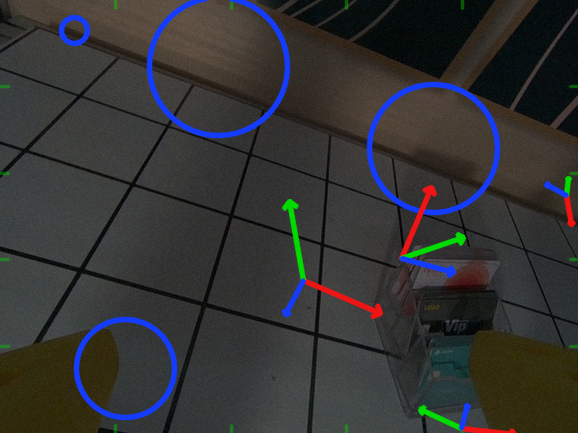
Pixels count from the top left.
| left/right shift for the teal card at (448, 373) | 12.9 cm right |
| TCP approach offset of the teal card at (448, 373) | 13.4 cm |
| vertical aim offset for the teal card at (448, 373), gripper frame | 16.9 cm down |
